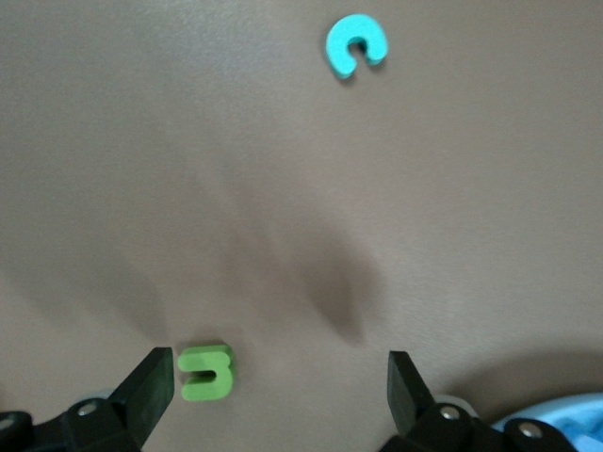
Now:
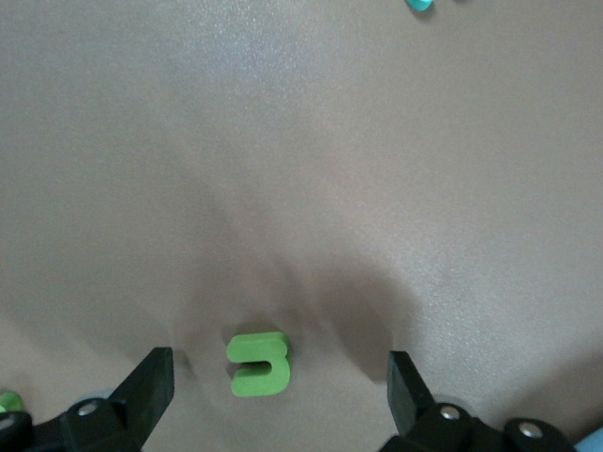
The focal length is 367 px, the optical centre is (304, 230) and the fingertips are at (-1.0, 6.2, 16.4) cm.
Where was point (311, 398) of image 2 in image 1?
[252, 402]
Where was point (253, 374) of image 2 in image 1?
[201, 381]
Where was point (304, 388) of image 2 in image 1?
[246, 393]
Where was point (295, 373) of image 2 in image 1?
[238, 379]
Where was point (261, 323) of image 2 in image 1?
[210, 336]
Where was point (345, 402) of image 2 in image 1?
[282, 405]
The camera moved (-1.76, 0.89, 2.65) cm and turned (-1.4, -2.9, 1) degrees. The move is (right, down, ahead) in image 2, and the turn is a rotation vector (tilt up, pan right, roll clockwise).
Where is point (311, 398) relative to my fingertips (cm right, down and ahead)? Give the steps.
Same point in image 1: (252, 402)
Lens distortion: small
With the camera's turn undone = (252, 402) rotated by (1.4, 2.9, -1) degrees = (274, 391)
Shift in x = 274 - 311 = -37 px
Pixels from centre = 274 - 304 = -30 px
Depth = (focal length * move right - pixels from centre * move ahead) / shift = (367 * (-1.76) - (-30) * 2.65) / (-37) = (-645.92 - (-79.5)) / (-37) = -566.42 / (-37) = 15.3 cm
Right of the camera = (x - centre x) * depth / focal length = (311 - 304) * 15.3 / 367 = 0.3 cm
Down from the camera = (y - centre y) * depth / focal length = (398 - 230) * 15.3 / 367 = 7.0 cm
From the fingertips = (right, down, depth) - fingertips = (0.3, 7.0, 15.3) - (-1.0, 6.2, 16.4) = (1.3, 0.8, -1.1) cm
Between the fingers? yes
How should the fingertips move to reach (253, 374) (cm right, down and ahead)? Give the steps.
Same point in image 1: (201, 381)
Lens distortion: small
With the camera's turn undone = (201, 381) rotated by (1.4, 2.9, -1) degrees = (224, 370)
Shift in x = 224 - 253 = -29 px
Pixels from centre = 224 - 304 = -80 px
Depth = (focal length * move right - pixels from centre * move ahead) / shift = (367 * (-1.76) - (-80) * 2.65) / (-29) = (-645.92 - (-212)) / (-29) = -433.92 / (-29) = 15.0 cm
Right of the camera = (x - centre x) * depth / focal length = (253 - 304) * 15.0 / 367 = -2.1 cm
Down from the camera = (y - centre y) * depth / focal length = (374 - 230) * 15.0 / 367 = 5.9 cm
From the fingertips = (right, down, depth) - fingertips = (-2.1, 5.9, 15.0) - (-1.0, 6.2, 16.4) = (-1.1, -0.3, -1.4) cm
Between the fingers? yes
